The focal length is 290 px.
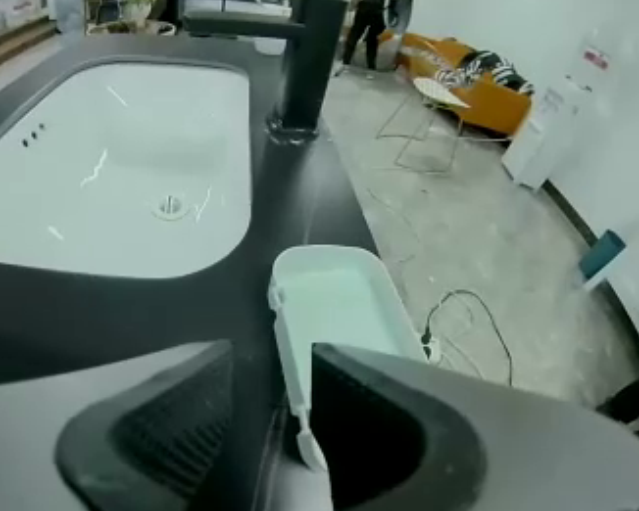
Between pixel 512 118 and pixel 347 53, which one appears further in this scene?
pixel 347 53

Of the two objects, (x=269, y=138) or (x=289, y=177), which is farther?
(x=269, y=138)

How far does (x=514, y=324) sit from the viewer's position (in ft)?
4.191

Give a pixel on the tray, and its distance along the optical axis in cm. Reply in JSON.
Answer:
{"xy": [340, 294], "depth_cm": 20.3}

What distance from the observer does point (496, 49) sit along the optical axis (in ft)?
8.152

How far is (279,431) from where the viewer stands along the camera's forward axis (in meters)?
0.147

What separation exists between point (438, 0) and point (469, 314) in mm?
4180

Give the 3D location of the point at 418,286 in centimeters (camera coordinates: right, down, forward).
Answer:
(42.6, 14.0, 128.1)

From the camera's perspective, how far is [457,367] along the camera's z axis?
1.073m

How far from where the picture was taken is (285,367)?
15.9 cm

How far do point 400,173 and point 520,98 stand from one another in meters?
1.667

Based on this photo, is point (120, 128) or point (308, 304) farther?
point (120, 128)

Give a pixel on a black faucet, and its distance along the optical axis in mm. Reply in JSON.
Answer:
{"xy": [300, 67], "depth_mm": 263}

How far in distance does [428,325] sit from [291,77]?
109.8 cm

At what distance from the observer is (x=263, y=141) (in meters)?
0.307

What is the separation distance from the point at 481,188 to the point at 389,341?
2.137 metres

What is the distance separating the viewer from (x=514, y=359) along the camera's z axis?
45.43 inches

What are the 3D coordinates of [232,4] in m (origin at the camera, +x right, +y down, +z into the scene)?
(-1.039, -3.186, 2.826)

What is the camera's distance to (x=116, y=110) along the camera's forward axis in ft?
1.264
